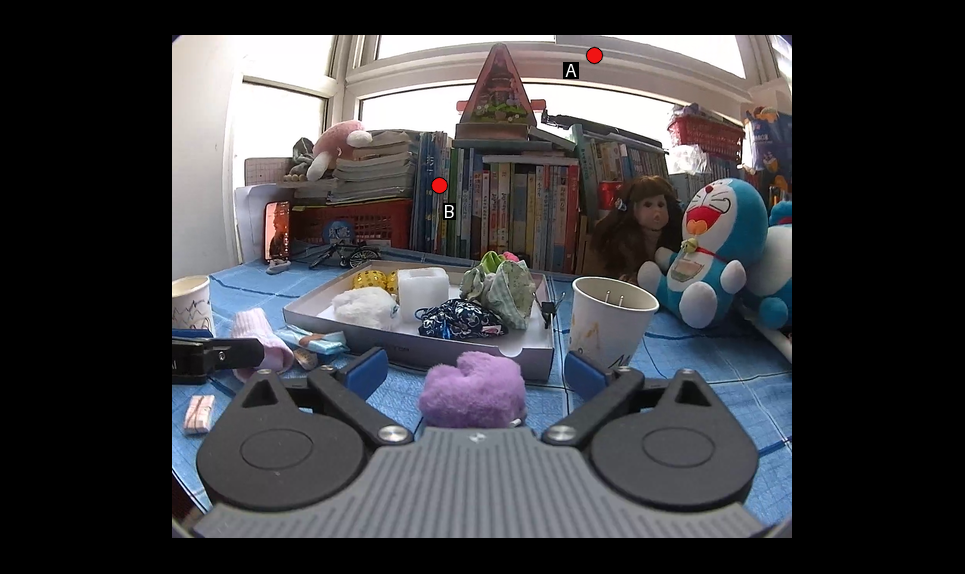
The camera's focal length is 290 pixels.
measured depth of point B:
23.4 inches
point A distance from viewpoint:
21.8 inches
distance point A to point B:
22.4 inches
